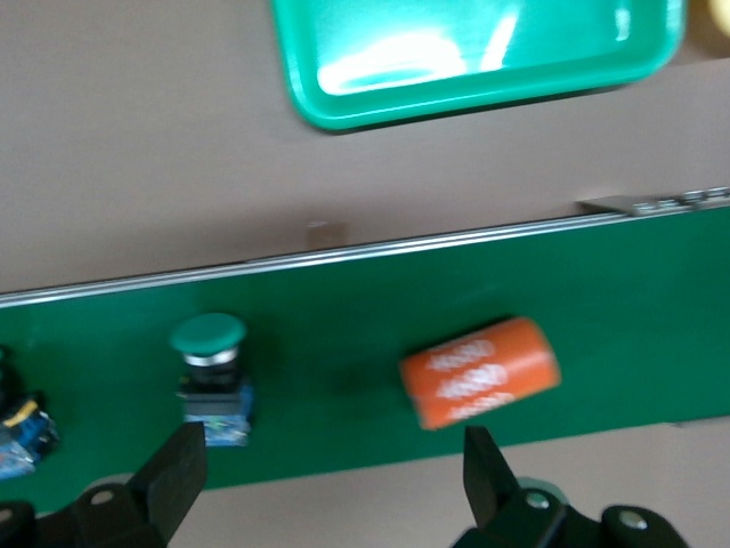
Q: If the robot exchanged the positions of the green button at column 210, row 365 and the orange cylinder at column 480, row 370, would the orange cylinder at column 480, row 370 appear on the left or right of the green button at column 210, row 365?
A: left
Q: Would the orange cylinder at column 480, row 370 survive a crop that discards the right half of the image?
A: no
